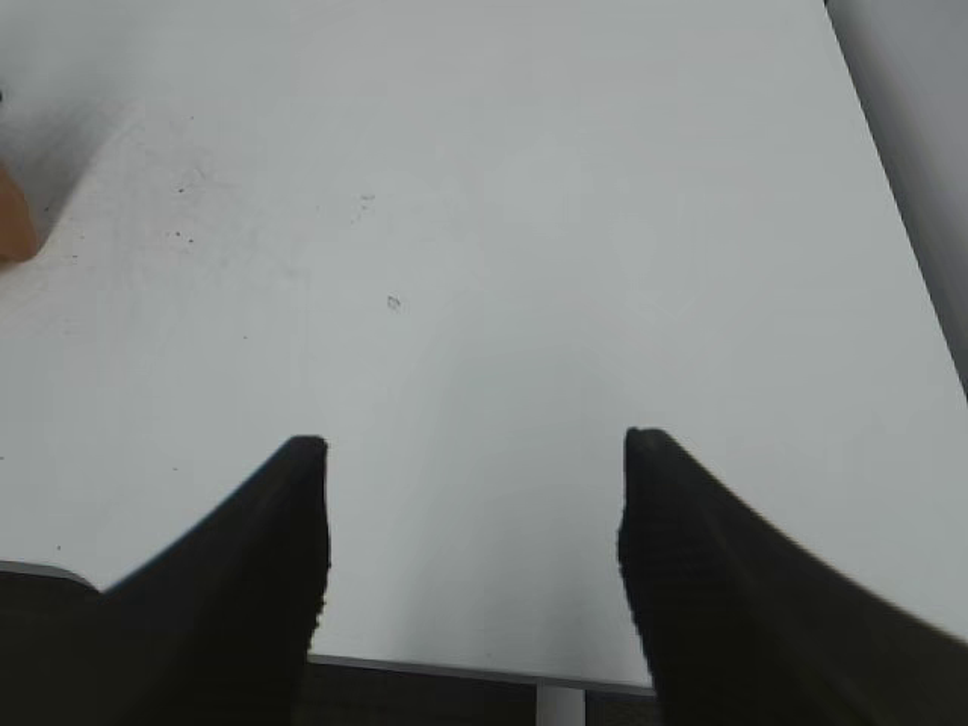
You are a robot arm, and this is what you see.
Q: How far forward is the bottle at pixel (11, 221), measured from the fingertips along where the gripper points, in centimeters?
A: 28.4 cm
Q: If the gripper were to line up with the bottle at pixel (11, 221), would it shift left or right?
A: Left
